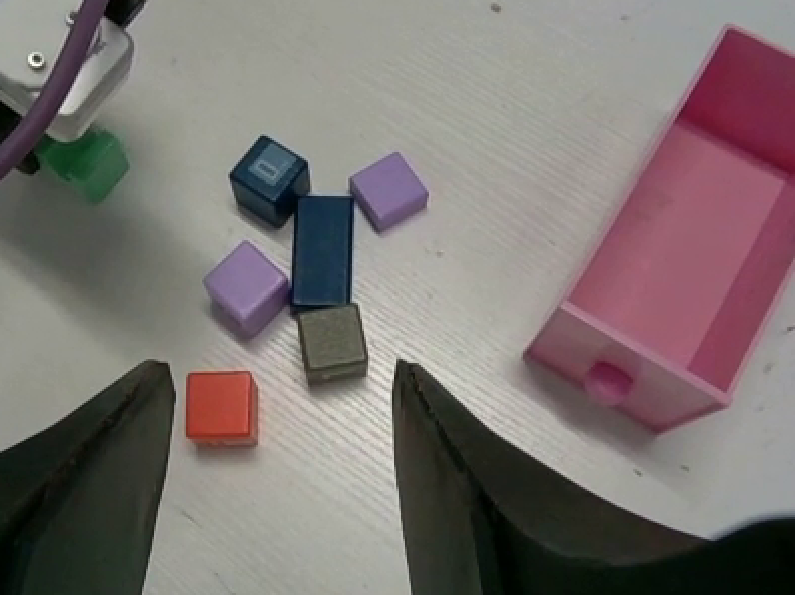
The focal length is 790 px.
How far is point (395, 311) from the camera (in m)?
0.394
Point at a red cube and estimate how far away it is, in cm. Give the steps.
Pixel: (219, 405)
Endpoints: (223, 371), (223, 445)
Apparent size = 445 − 371 = 74 px
True size ≈ 3.3 cm
Depth = focal length × true size ÷ apparent size = 790 × 3.3 ÷ 74 = 35.2 cm
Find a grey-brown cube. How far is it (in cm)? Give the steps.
Pixel: (333, 345)
Endpoints: (327, 306), (339, 379)
Apparent size = √((339 − 327)² + (379 − 306)²) = 74 px
True size ≈ 3.5 cm
Depth = focal length × true size ÷ apparent size = 790 × 3.5 ÷ 74 = 37.4 cm
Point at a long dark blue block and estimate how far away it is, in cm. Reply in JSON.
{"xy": [325, 249], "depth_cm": 39.1}
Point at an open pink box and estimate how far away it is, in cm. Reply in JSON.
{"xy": [705, 253], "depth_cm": 39.5}
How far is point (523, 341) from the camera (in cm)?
38.6
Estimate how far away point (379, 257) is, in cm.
40.4
